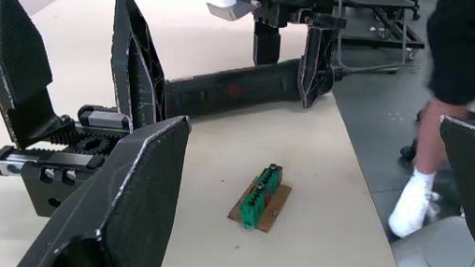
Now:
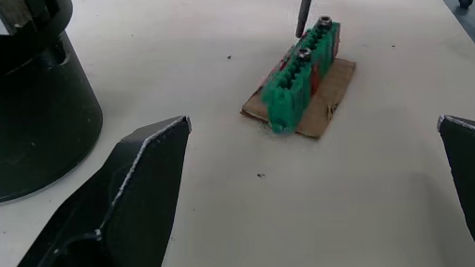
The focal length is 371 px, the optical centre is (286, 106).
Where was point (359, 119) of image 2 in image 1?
[290, 221]
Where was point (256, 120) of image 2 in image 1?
[235, 221]
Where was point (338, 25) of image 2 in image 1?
[281, 167]
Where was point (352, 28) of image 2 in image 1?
[292, 165]
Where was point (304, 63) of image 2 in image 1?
[261, 191]
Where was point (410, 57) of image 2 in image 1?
[323, 183]
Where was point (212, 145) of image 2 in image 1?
[212, 234]
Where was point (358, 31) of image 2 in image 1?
[297, 166]
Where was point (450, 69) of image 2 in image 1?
[344, 191]
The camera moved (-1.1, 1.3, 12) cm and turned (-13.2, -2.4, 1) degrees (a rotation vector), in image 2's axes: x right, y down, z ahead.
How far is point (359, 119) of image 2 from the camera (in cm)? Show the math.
In image 1: (290, 221)
Lens distortion: small
With the camera's turn undone = (290, 221) rotated by (13.2, 2.4, -1) degrees = (306, 132)
Shift in x = 306 − 359 = -53 px
Pixels from centre = 306 − 286 = 20 px
Depth = (focal length × move right − pixels from centre × move ahead) / shift = (371 × (-1.1) − 20 × 12) / (-53) = (-408.1 − 240) / (-53) = -648.1 / (-53) = 12.2 cm
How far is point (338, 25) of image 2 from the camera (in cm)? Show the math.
In image 1: (281, 167)
Lens distortion: small
With the camera's turn undone = (281, 167) rotated by (13.2, 2.4, -1) degrees = (297, 81)
Shift in y = 81 − 25 = 56 px
Pixels from centre = 81 − 106 = -25 px
Depth = (focal length × move down − pixels from centre × move ahead) / shift = (371 × 1.3 − (-25) × 12) / 56 = (482.3 − (-300)) / 56 = 782.3 / 56 = 14.0 cm
